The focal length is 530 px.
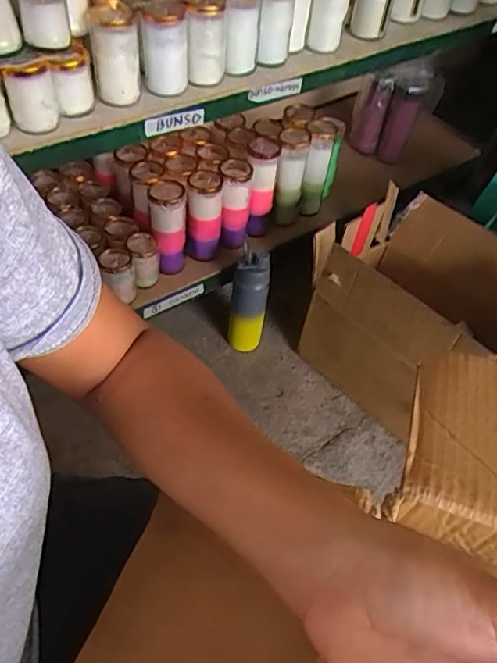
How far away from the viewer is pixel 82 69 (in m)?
0.737

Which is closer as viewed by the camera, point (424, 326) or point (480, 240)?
point (424, 326)

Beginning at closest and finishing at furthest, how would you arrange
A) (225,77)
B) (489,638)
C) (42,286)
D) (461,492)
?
1. (489,638)
2. (42,286)
3. (461,492)
4. (225,77)

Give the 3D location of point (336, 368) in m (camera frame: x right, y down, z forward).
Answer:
(0.198, 0.086, 1.211)

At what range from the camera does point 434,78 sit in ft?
4.561

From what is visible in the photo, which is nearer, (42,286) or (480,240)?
(42,286)

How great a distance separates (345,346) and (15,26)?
0.813m

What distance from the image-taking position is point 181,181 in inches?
42.92

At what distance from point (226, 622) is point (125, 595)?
8.0cm

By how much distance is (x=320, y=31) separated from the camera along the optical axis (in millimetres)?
972

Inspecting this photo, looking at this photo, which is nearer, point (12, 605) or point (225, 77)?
point (12, 605)

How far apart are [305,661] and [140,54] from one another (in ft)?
2.606

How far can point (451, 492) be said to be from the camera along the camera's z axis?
0.326 metres

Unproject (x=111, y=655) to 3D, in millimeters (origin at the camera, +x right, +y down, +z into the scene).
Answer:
(-82, 194, 309)

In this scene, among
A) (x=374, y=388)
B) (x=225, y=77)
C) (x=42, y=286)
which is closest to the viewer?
(x=42, y=286)

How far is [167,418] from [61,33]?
60.6cm

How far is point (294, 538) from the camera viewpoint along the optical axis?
0.225 meters

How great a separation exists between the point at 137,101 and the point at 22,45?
0.177 metres

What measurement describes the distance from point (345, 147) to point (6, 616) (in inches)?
61.44

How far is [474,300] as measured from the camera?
120.5 cm

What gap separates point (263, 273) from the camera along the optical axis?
1121mm

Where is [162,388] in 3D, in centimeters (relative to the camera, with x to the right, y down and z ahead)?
(-5.4, 3.6, 32.6)

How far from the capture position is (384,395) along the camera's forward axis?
1.147 m
